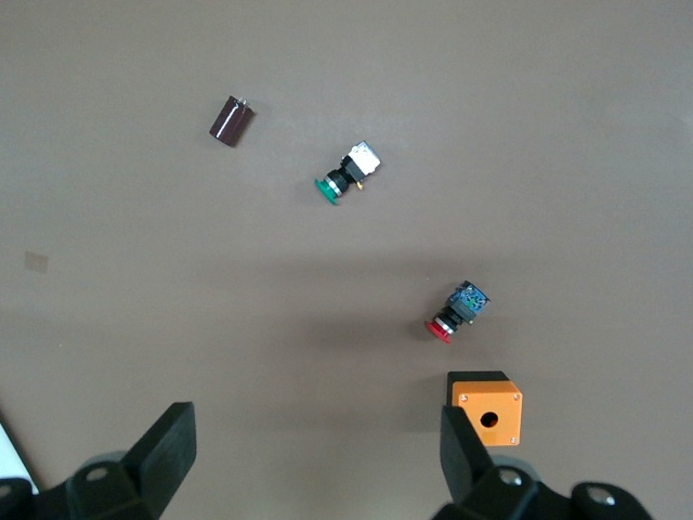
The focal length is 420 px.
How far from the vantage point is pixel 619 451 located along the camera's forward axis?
584 millimetres

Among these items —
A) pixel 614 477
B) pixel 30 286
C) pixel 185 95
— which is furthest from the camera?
pixel 614 477

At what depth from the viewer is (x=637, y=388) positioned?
0.568 m

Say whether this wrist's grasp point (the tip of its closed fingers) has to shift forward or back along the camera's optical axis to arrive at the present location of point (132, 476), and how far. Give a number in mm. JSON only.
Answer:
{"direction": "back", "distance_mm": 51}

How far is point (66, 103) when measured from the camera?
51.0 centimetres

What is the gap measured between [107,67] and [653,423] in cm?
85.3

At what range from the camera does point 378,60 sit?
19.61 inches

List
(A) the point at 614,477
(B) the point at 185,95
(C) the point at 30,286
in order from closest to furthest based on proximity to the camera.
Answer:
1. (B) the point at 185,95
2. (C) the point at 30,286
3. (A) the point at 614,477

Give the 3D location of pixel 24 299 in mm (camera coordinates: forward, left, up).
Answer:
(554, 434, -51)

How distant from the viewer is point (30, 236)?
1.770 ft

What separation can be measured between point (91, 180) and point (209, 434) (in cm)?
37.5

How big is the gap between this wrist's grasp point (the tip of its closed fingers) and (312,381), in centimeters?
42.2

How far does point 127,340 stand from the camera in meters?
0.563

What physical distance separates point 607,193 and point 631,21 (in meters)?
0.200

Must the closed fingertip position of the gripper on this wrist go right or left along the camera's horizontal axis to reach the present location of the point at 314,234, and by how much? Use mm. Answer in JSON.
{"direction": "left", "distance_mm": 34}

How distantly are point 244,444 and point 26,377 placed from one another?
12.37 inches

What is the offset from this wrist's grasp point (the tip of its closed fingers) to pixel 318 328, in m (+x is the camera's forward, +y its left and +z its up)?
(0.393, 0.030, -0.029)

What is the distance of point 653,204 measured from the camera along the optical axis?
525mm

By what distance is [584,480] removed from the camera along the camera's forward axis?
59.2cm

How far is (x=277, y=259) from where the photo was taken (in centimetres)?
54.1

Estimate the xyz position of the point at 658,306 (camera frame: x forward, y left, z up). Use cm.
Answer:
(54.7, -40.9, -5.9)

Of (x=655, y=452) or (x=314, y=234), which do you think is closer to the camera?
(x=314, y=234)

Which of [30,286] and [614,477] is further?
[614,477]

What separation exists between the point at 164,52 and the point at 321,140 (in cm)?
21.5

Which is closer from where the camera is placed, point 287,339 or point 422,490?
point 287,339

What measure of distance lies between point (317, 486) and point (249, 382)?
0.605 ft

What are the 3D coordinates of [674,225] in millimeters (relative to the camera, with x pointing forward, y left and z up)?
(529, -414, 46)
